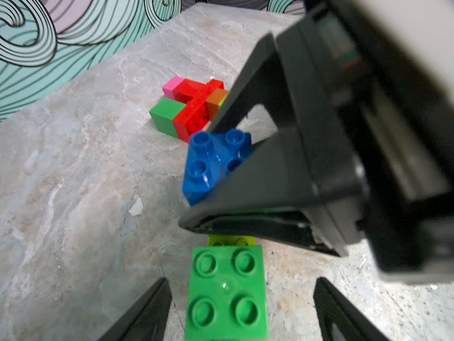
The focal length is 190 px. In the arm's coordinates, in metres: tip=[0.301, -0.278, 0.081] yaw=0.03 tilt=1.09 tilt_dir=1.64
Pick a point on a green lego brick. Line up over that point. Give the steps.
Green lego brick: pixel (226, 292)
Spot straight below the gripper: (242, 282)
Offset right in the image ≈ -0.006 m
Offset up in the image ≈ -0.005 m
Image right, in the arm's axes = (cos(yaw), sin(yaw)) = (cos(0.03), sin(0.03)) = (1.000, 0.030)
Image up, in the arm's axes = (-sin(yaw), cos(yaw)) = (-0.030, 1.000)
Move = offset right × image right + offset up × image up = -0.006 × (1.000, 0.030) + (-0.005) × (-0.030, 1.000) = (-0.006, -0.005) m
Goal = tip + move = (0.301, -0.278) + (-0.006, -0.005) = (0.295, -0.283) m
Length of the move = √((-0.006)² + (-0.005)²) = 0.008 m
Lined up already (within 0.02 m)? 0.008 < 0.02, so yes
